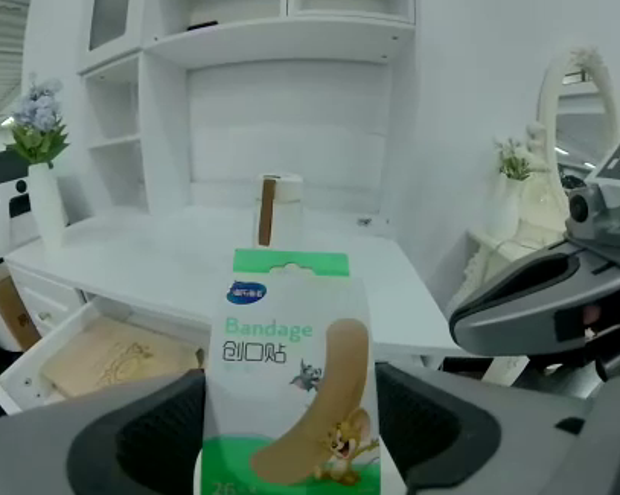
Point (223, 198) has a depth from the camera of 82 centimetres.
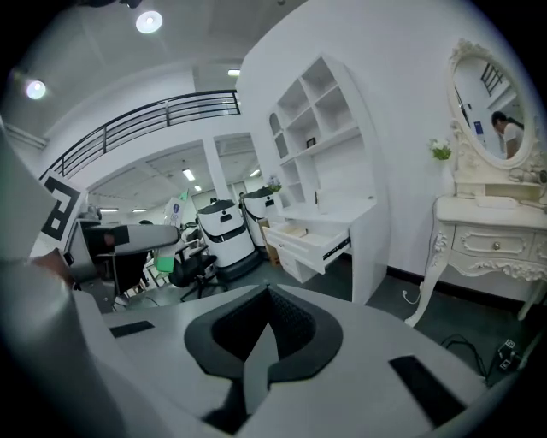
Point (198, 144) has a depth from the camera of 218 centimetres.
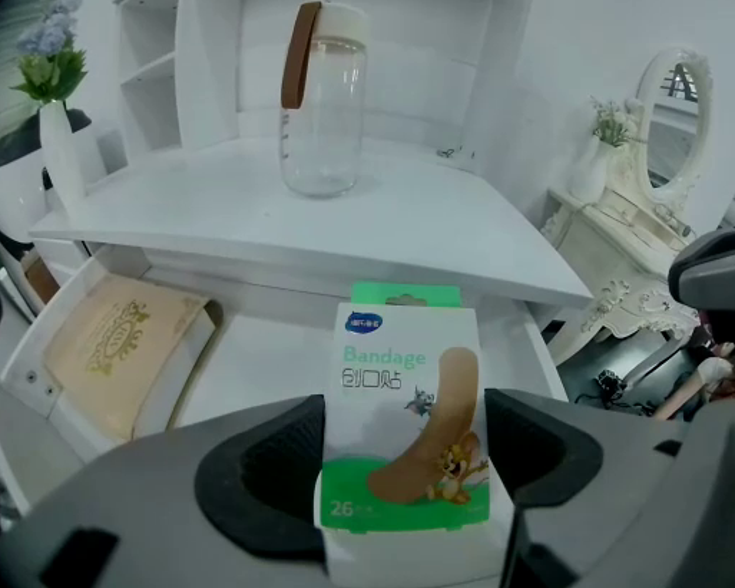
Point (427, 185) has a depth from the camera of 26 centimetres.
